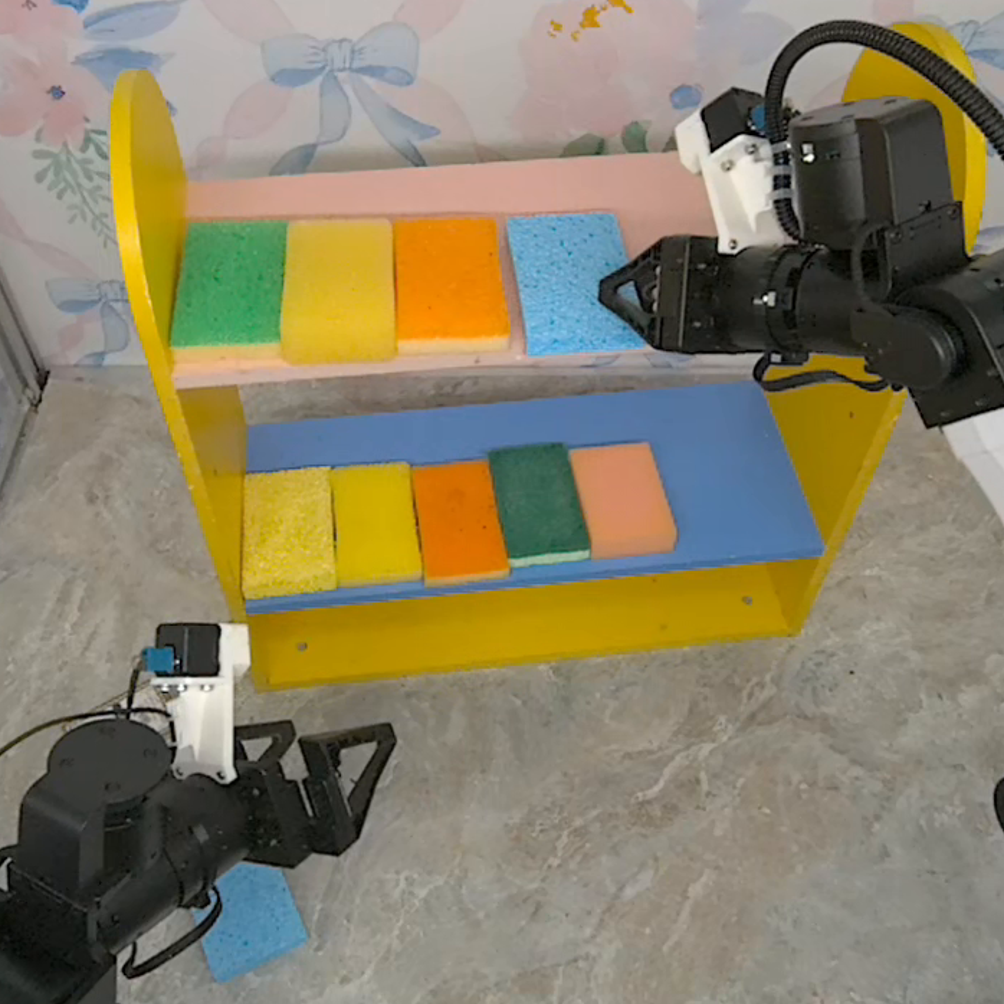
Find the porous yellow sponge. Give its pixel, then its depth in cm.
(288, 512), 91.1 cm
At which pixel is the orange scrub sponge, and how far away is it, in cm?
(456, 512), 91.0 cm
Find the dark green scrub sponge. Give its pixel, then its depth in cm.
(535, 486), 92.4 cm
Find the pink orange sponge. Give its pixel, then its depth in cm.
(626, 508), 91.1 cm
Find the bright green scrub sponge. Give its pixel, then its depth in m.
(227, 282), 0.687 m
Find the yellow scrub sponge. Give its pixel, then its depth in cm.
(377, 505), 91.7 cm
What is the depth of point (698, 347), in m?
0.614
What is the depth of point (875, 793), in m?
0.923
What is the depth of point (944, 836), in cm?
90.1
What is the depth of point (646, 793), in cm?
92.3
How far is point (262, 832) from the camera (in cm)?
61.4
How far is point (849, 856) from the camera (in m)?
0.892
